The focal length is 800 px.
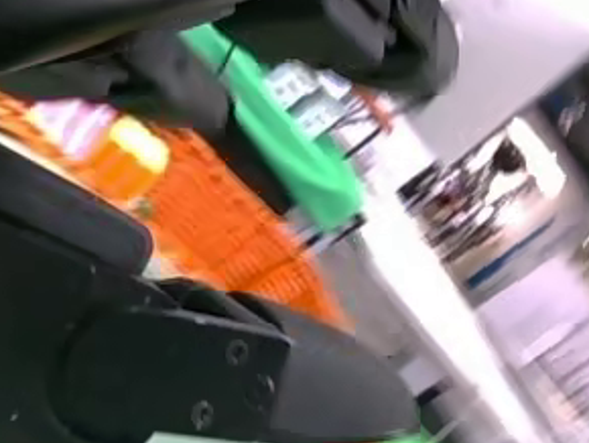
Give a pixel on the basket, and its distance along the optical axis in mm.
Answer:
[179, 204], 497 mm

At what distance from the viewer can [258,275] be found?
1.703 ft

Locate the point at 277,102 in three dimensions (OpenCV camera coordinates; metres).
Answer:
(-0.021, -0.146, 0.976)

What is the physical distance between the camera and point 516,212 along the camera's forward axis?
556.7 centimetres

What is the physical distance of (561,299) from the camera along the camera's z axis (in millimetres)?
5816

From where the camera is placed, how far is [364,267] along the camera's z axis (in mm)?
1092

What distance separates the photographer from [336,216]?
101.7 cm

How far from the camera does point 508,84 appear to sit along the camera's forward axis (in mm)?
1334

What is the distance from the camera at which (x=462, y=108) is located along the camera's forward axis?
136.7 centimetres

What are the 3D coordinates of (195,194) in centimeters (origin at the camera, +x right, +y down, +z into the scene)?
(-6.2, -1.7, 50.2)

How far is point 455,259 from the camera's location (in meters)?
5.662

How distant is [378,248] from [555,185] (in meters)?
4.708

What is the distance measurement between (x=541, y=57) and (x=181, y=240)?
99.8cm
